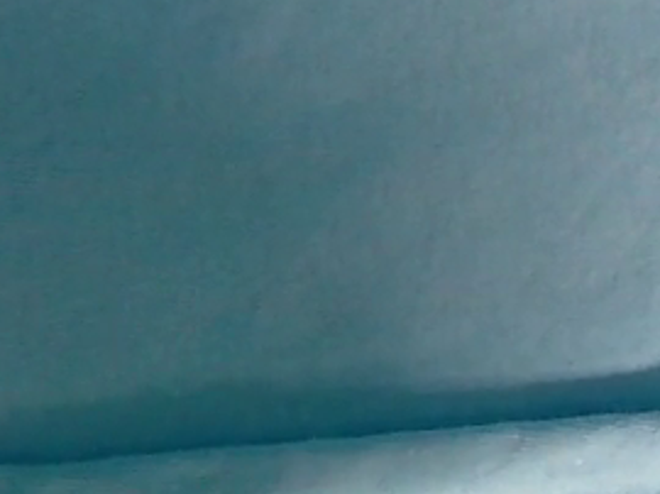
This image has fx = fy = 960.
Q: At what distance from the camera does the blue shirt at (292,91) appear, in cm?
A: 11.3 centimeters.
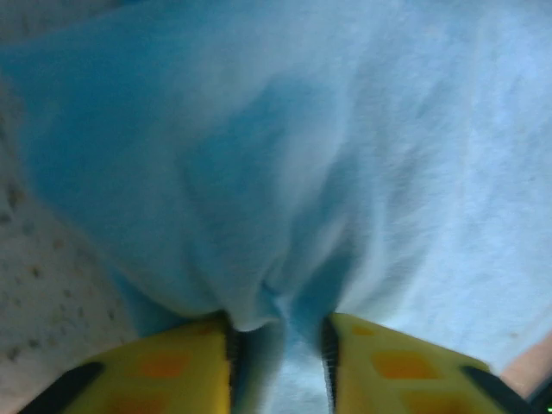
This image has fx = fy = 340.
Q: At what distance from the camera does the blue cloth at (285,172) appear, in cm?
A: 8.1 centimeters.
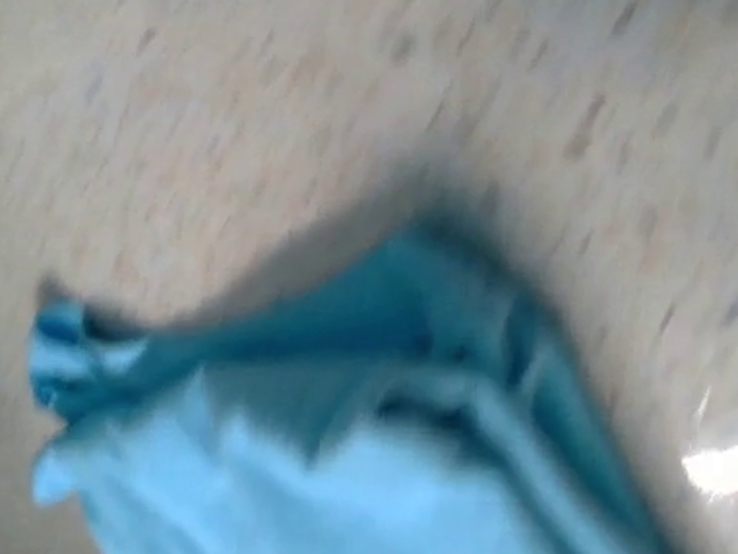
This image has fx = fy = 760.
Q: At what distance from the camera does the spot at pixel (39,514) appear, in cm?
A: 44.7 centimeters.
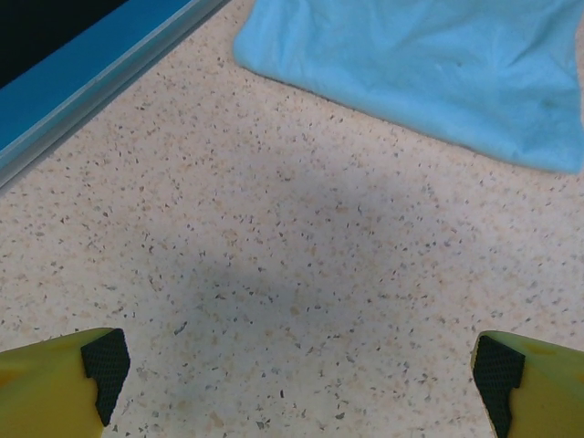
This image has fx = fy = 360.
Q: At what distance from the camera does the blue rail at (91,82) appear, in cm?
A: 25.3 centimeters.
